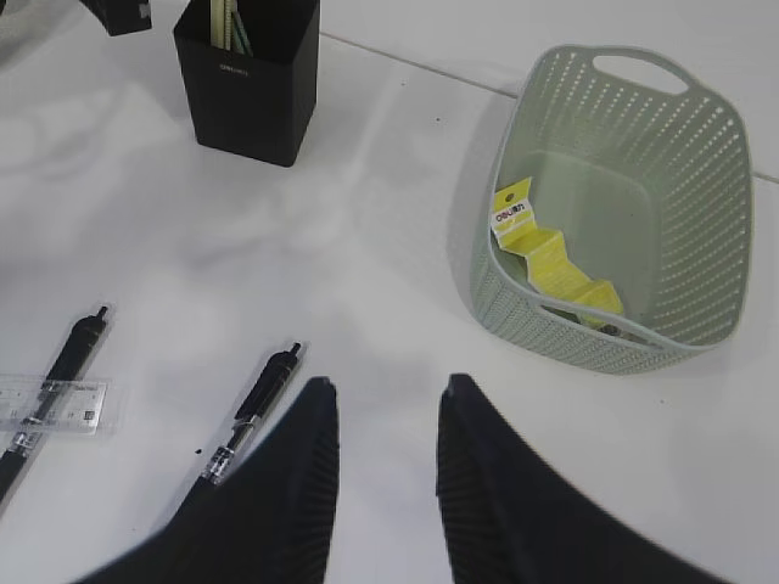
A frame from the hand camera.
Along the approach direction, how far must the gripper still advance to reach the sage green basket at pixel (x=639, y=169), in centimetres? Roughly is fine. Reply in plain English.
The approach-axis offset between the TCP and the sage green basket at pixel (x=639, y=169) is 36 centimetres.
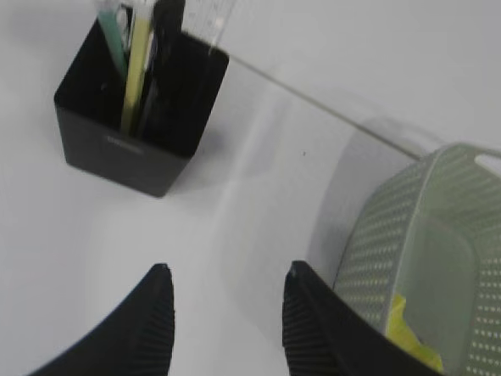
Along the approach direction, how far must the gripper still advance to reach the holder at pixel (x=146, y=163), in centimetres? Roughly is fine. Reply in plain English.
The approach-axis offset between the TCP and the holder at pixel (x=146, y=163) is 12 centimetres.
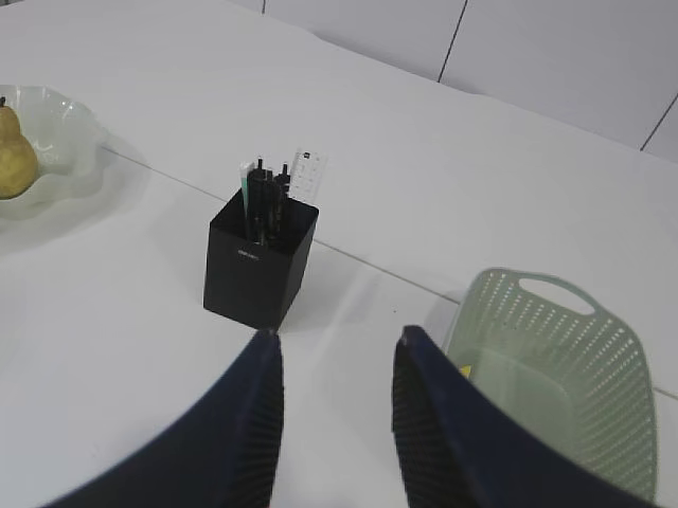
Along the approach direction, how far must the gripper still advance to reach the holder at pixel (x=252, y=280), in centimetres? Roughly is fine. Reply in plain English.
The approach-axis offset between the TCP and the holder at pixel (x=252, y=280) is 29 centimetres.
